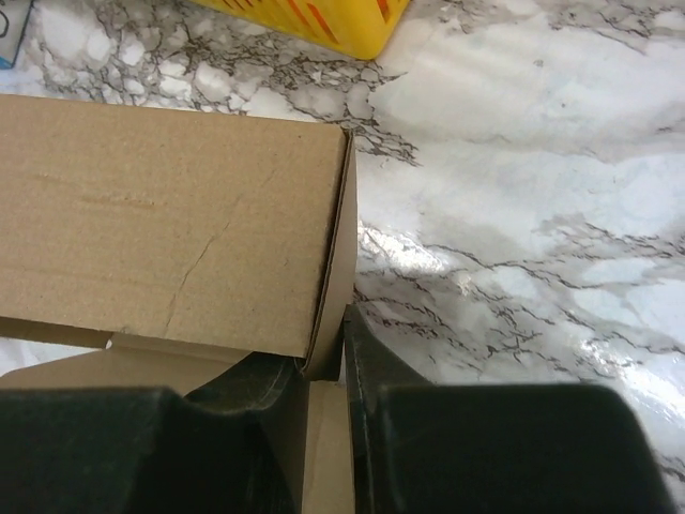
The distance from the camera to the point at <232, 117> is 10.6 centimeters.
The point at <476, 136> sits 22.5 centimeters from the camera.
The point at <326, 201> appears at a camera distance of 10.0 centimeters.
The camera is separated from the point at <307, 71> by 27.1 centimeters.
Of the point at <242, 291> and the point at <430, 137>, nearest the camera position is the point at <242, 291>.
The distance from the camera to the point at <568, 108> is 21.1 centimeters.
